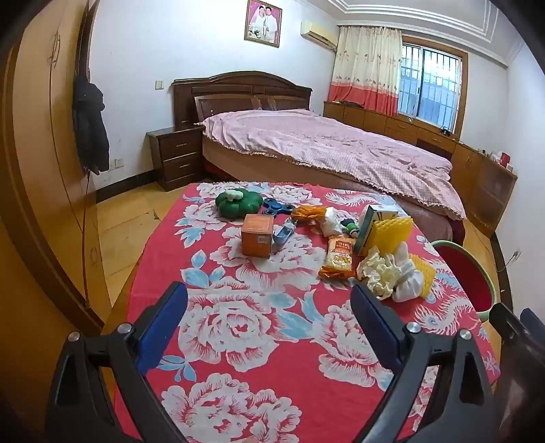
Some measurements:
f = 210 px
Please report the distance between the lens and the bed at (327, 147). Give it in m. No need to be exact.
About 1.16 m
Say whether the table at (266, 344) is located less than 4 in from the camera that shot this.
No
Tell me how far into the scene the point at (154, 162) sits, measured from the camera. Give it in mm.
About 1669 mm
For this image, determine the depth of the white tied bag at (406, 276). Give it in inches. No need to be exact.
About 9 in
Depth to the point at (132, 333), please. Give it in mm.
About 60 mm
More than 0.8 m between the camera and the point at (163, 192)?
Yes
